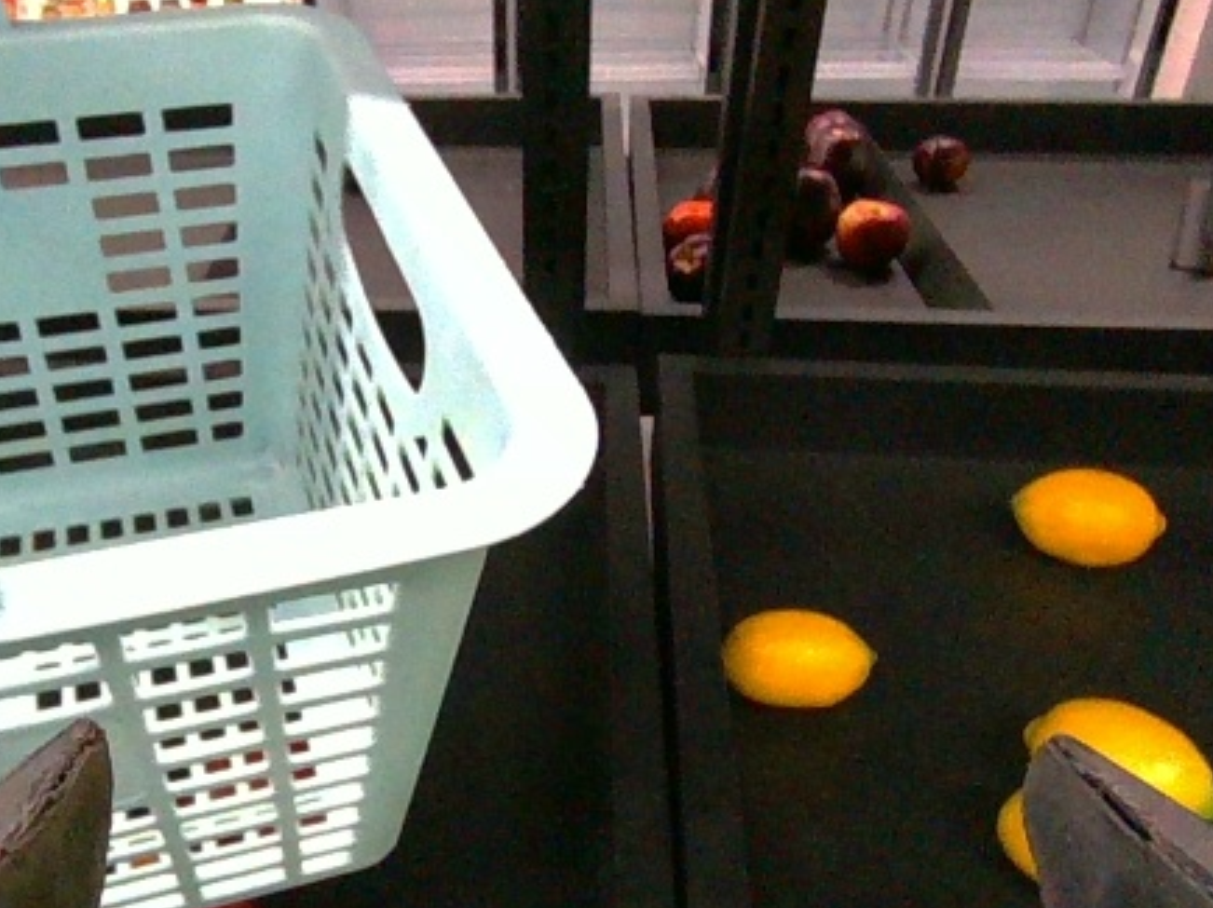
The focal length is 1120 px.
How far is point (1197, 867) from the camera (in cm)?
8.0
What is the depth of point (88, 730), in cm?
9.9
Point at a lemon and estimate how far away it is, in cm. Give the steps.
Pixel: (1085, 518)
Opposite edges: (1088, 467), (1088, 565)
Apparent size = 565 − 467 = 98 px
Physical size ≈ 6.8 cm
Distance = focal length × physical size / apparent size = 1120 × 6.8 / 98 = 77.7 cm
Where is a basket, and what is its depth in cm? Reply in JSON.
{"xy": [32, 269], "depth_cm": 42.1}
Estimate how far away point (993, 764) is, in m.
0.624
